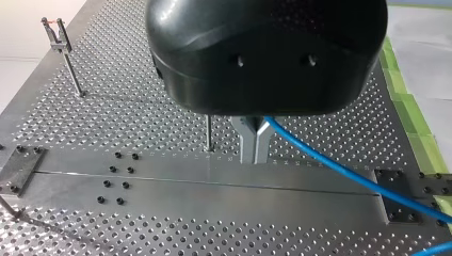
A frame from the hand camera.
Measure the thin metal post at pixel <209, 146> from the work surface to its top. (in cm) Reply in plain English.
The thin metal post at pixel <209, 146> rises 6.9cm from the work surface.
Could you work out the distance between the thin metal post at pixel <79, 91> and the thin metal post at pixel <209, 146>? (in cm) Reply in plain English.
As the crow flies, the thin metal post at pixel <79, 91> to the thin metal post at pixel <209, 146> is 30.7cm.
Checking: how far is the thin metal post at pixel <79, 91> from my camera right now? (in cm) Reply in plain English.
The thin metal post at pixel <79, 91> appears at a camera distance of 67.3cm.
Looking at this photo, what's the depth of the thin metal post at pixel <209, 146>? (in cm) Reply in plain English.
From the lens, the thin metal post at pixel <209, 146> is about 58.8cm away.
